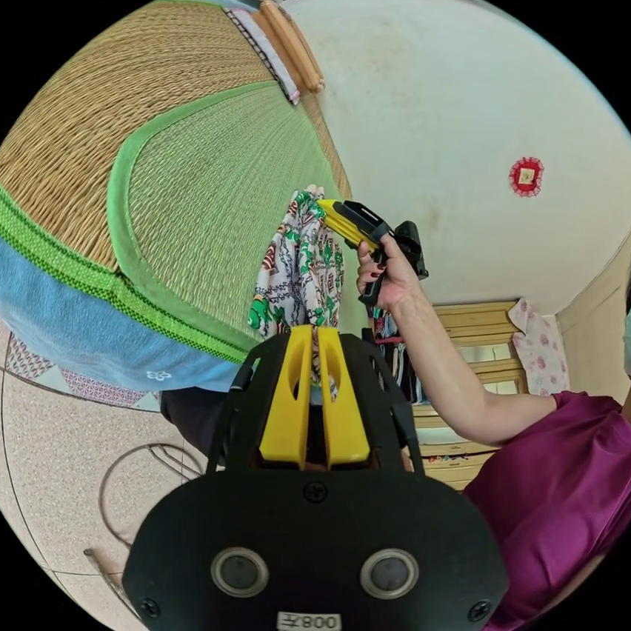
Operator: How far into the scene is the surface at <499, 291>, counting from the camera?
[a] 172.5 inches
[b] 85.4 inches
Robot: b
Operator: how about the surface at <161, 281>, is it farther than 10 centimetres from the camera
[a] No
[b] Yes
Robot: b
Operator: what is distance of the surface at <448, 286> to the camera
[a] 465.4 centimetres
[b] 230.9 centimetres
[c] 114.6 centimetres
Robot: b
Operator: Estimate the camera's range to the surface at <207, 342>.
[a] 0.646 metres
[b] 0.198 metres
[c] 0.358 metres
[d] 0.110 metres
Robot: b
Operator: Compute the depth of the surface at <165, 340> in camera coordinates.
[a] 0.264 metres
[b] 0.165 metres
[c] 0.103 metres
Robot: b
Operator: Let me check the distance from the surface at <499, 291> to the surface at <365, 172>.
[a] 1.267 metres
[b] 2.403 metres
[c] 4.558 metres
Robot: b
